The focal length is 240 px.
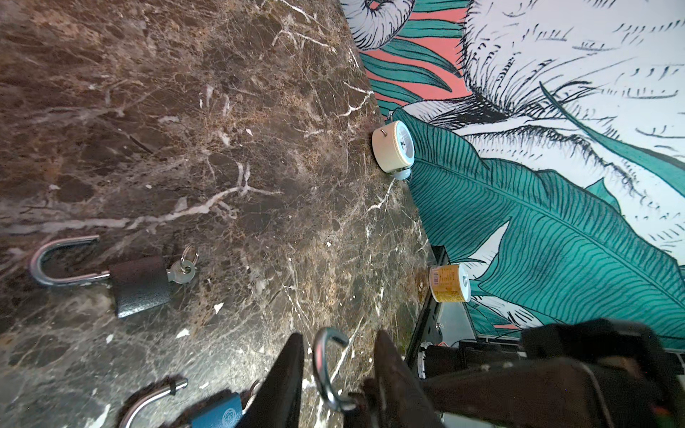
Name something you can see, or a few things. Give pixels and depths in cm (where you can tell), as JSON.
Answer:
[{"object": "key", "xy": [182, 272], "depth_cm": 17.9}, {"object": "held padlock", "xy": [319, 370]}]

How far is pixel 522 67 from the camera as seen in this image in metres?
0.445

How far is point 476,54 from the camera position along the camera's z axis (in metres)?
0.474

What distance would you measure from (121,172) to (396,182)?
17.84 inches

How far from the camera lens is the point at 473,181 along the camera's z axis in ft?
1.822

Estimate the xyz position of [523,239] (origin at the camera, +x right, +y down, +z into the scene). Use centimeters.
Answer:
(42.7, 7.1, 54.3)

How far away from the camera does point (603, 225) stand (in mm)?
463

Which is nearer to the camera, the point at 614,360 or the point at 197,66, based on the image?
the point at 614,360

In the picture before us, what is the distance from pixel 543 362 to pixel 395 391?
6.2cm

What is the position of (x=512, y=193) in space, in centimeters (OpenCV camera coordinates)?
(38.5, -2.7, 52.2)

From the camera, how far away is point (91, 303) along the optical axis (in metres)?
0.145

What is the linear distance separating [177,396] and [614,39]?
27.27 inches

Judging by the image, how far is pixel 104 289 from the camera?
0.496 feet

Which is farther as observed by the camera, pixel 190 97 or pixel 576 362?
pixel 190 97

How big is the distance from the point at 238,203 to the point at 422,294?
41.5 centimetres

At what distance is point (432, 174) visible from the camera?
1.957 feet

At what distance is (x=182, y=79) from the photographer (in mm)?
216

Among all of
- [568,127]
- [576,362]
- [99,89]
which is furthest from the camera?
[568,127]
